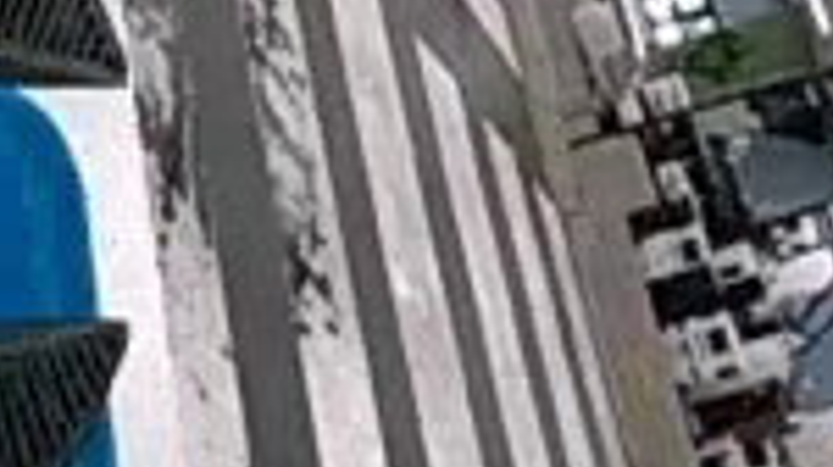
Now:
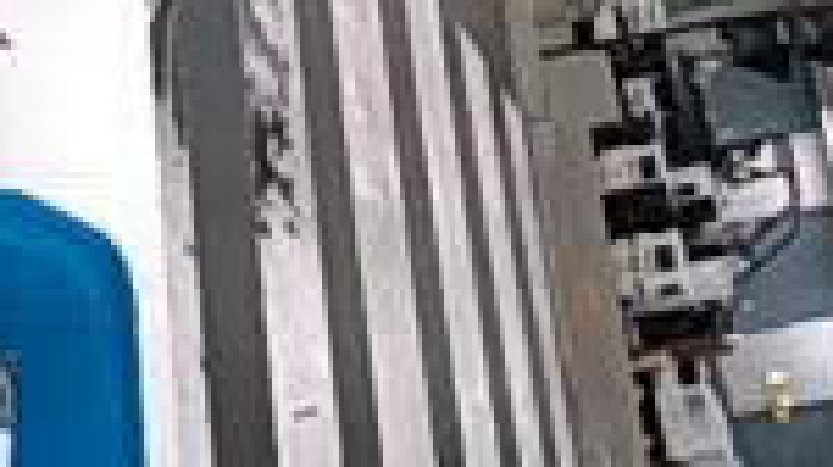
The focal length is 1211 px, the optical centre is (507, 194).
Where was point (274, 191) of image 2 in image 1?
[311, 290]
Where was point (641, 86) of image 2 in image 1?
[674, 170]
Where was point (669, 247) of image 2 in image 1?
[720, 329]
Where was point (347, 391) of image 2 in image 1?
out of view
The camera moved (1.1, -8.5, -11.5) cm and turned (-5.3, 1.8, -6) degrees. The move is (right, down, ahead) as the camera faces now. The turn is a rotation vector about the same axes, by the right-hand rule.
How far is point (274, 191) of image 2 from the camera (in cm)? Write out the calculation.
Same point in image 1: (311, 290)
Lens distortion: small
With the camera's turn undone = (311, 290) rotated by (5.3, -1.8, 6) degrees = (269, 155)
Shift in y = 155 - 191 = -36 px
Pixels from centre = 155 - 194 = -39 px
Depth = (focal length × move down - pixels from centre × move ahead) / shift = (1211 × (-8.5) - (-39) × (-11.5)) / (-36) = (-10293.5 - 448.5) / (-36) = -10742 / (-36) = 298.4 cm
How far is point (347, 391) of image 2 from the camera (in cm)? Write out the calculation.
Same point in image 1: out of view, so can't triangulate
Depth by eye ≈ 319.2 cm
